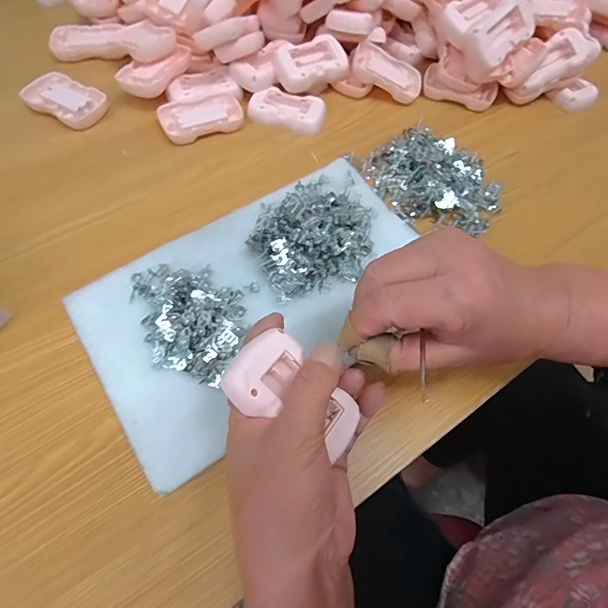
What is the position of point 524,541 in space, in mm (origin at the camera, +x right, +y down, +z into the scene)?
(184, 198, 342)

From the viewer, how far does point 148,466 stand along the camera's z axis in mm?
285

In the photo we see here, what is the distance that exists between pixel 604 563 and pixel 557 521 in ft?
0.32

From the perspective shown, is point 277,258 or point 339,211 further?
point 339,211

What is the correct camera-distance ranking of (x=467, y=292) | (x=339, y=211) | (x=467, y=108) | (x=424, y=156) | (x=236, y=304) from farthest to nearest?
(x=467, y=108)
(x=424, y=156)
(x=339, y=211)
(x=236, y=304)
(x=467, y=292)

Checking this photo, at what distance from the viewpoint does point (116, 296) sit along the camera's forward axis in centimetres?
34.6

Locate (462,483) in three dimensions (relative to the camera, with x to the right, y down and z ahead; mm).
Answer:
(395, 446, 1018)

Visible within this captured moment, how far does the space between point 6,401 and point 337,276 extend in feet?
0.92

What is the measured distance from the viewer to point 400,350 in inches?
9.31

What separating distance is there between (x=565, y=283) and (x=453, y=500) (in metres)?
0.92

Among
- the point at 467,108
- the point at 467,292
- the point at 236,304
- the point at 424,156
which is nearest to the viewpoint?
the point at 467,292

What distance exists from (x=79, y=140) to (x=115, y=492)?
1.210 feet

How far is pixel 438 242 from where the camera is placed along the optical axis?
234 mm

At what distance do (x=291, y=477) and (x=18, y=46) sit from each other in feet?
2.17

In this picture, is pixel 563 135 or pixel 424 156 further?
pixel 563 135

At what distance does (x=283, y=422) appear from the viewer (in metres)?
0.22

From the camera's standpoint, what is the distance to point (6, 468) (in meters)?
0.29

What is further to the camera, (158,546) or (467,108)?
(467,108)

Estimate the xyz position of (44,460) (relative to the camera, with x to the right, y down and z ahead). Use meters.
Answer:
(-0.185, 0.111, 0.292)

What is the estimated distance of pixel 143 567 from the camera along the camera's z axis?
0.27m

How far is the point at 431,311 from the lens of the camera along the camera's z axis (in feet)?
0.69

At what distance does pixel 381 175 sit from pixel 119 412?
1.128 ft

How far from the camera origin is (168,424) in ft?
0.98
